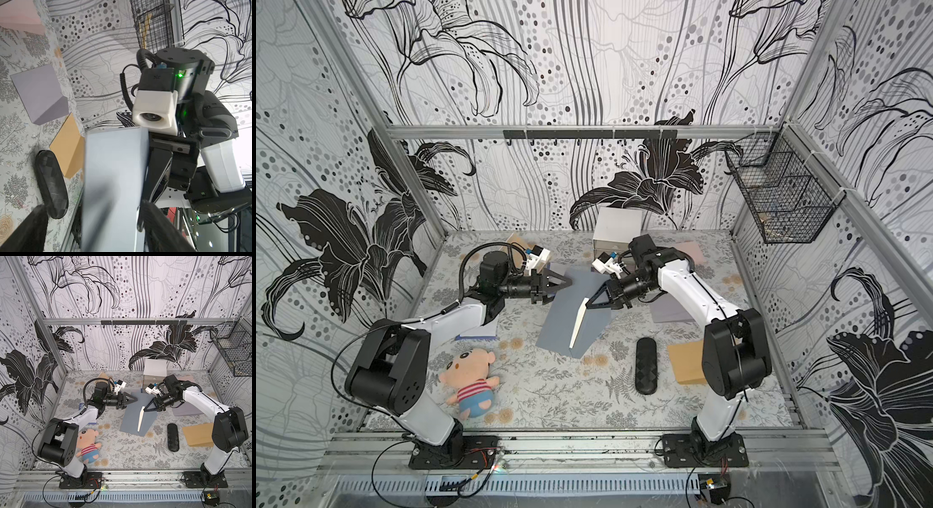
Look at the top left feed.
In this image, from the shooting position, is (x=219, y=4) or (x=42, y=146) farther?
(x=219, y=4)

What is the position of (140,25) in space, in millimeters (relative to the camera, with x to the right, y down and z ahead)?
(40, -302, 504)

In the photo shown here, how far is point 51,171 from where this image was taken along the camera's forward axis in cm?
32.6

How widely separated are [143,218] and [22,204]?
297 mm

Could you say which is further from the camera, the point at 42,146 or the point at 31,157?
the point at 42,146

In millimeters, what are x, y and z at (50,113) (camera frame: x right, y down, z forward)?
(-219, -34, 410)

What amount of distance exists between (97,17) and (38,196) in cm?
64.2

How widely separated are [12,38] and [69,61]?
0.363 meters

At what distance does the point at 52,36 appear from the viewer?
0.517 m

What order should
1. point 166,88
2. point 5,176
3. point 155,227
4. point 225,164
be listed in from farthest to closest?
point 225,164, point 5,176, point 166,88, point 155,227

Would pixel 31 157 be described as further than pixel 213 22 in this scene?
No

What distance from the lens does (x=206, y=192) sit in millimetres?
431

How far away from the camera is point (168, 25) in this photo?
60.5 cm

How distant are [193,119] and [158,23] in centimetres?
48.0

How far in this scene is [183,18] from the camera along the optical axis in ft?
2.043

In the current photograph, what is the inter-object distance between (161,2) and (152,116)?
0.611 metres

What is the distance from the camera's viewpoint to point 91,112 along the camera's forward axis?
0.745m

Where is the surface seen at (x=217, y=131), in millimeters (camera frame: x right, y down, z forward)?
(128, 7, 257)

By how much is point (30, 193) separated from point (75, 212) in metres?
0.232

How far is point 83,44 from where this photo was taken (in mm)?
639

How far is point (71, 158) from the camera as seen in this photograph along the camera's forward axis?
51.0cm

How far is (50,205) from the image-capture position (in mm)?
330

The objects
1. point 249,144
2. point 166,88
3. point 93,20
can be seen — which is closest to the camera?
point 166,88
